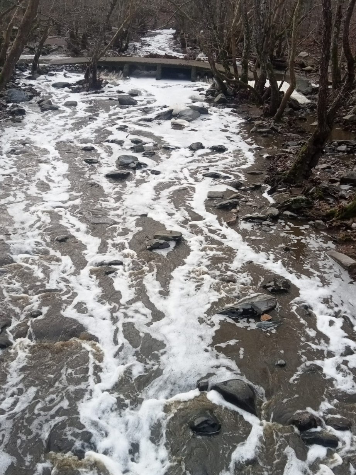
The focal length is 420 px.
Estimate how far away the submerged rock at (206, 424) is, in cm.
385.7
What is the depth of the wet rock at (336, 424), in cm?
389.1
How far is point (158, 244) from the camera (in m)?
6.715
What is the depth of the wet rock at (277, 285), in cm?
574.6
